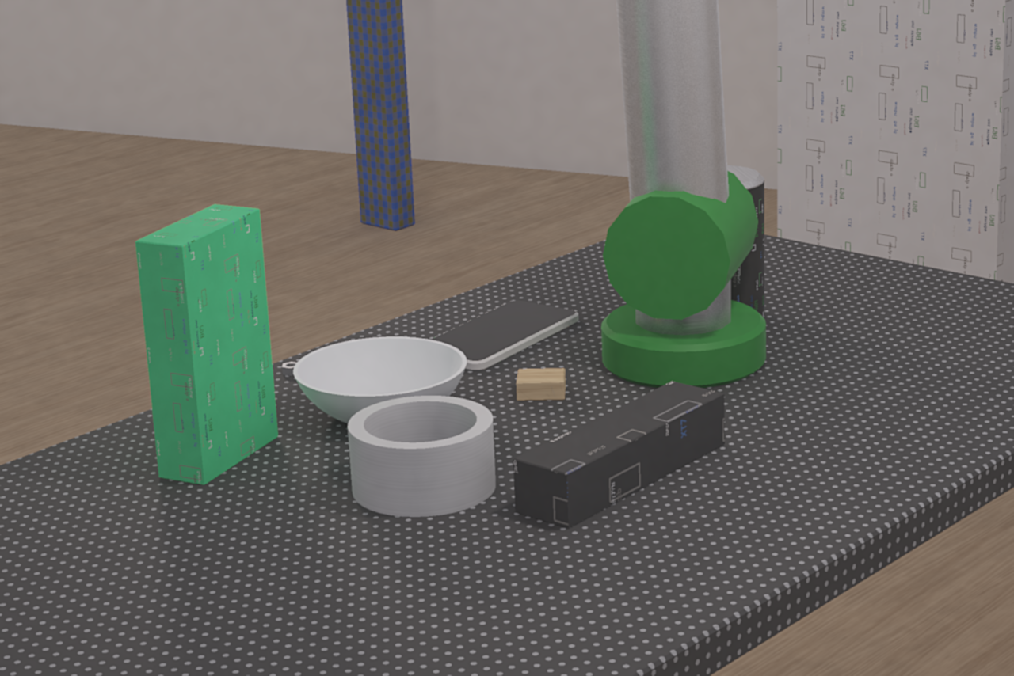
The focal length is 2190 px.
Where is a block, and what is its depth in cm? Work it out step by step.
Position in the image: (541, 384)
Opposite edges: (516, 384), (565, 384)
Size in the image = 565 − 516 = 49 px
Physical size ≈ 3.6 cm
Distance = focal length × physical size ÷ size in the image = 2190 × 3.6 ÷ 49 = 160.9 cm
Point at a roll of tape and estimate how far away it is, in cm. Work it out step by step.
Position in the image: (421, 465)
Opposite edges: (350, 460), (493, 451)
Size in the image = √((493 − 350)² + (460 − 451)²) = 143 px
Physical size ≈ 9.5 cm
Distance = focal length × physical size ÷ size in the image = 2190 × 9.5 ÷ 143 = 145.5 cm
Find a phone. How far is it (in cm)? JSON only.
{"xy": [506, 332], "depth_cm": 174.6}
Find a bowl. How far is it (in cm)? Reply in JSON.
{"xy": [377, 373], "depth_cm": 164.8}
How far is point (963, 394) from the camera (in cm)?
159.7
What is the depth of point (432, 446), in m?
1.414
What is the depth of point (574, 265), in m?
1.935
